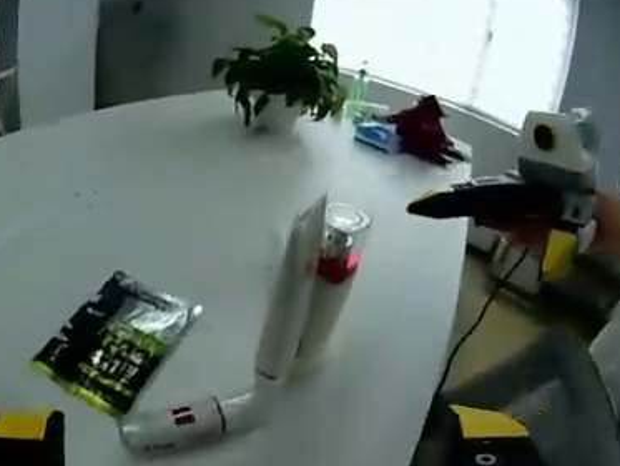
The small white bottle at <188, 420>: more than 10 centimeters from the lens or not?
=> yes
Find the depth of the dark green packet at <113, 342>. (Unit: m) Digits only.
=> 0.295
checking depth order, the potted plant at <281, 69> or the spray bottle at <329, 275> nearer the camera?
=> spray bottle
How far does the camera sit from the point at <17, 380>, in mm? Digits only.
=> 222
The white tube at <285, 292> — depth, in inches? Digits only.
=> 9.0
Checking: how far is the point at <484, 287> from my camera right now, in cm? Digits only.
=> 201.0
